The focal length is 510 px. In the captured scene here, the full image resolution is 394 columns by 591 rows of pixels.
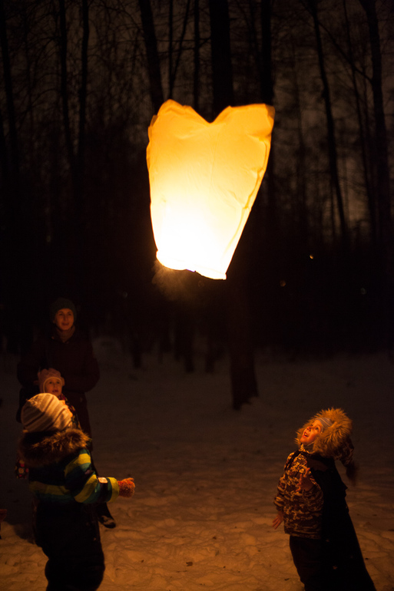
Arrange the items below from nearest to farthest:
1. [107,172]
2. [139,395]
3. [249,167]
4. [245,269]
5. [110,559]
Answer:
[249,167], [110,559], [245,269], [139,395], [107,172]

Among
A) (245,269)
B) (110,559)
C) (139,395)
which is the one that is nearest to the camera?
(110,559)

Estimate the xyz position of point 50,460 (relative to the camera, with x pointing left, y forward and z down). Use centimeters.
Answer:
(81, 279, 91)

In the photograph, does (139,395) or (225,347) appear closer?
(139,395)

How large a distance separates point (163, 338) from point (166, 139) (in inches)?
674

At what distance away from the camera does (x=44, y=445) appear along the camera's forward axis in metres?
2.79

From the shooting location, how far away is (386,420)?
9.09 metres

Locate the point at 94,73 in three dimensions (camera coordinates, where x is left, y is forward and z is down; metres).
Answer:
(2.37, 11.67, -5.13)

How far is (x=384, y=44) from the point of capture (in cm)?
1401

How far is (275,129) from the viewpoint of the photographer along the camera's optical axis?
699 inches

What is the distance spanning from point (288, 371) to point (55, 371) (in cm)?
1187

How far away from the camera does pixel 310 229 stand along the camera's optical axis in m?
20.2

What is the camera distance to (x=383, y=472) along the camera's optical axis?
6172 mm

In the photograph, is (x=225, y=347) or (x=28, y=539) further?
(x=225, y=347)

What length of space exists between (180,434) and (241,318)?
2.48m

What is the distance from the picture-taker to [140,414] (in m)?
10.4

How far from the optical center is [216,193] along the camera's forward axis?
9.50 ft

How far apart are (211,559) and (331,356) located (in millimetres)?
14200

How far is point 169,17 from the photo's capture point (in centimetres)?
1011

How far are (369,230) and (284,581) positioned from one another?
75.7 ft

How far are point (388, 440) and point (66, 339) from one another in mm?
5458

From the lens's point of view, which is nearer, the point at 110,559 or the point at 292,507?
the point at 292,507

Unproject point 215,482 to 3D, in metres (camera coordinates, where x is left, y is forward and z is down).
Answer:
(-0.22, 6.00, 2.22)
